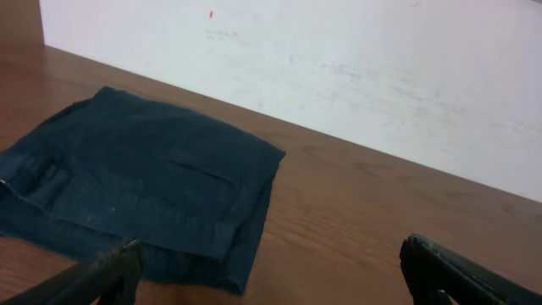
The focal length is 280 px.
1. Where along the depth axis is the garment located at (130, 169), counting from the camera, in centimeters?
28.0 centimeters.
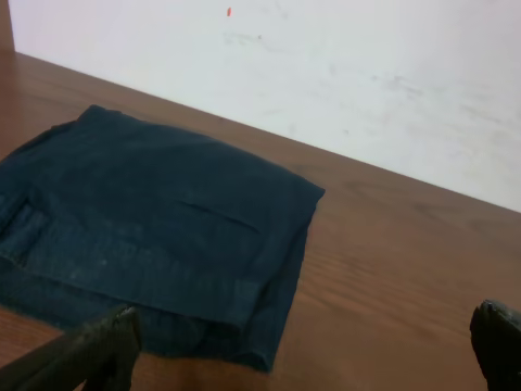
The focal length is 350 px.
2. Where along the depth axis is the garment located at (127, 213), counting from the camera, in centimeters?
28.0 centimeters.
